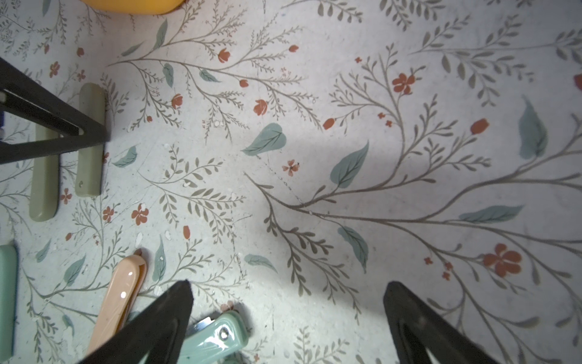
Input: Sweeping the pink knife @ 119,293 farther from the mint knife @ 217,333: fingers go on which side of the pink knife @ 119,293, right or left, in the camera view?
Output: right
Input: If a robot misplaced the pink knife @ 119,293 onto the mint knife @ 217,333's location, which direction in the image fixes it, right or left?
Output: left
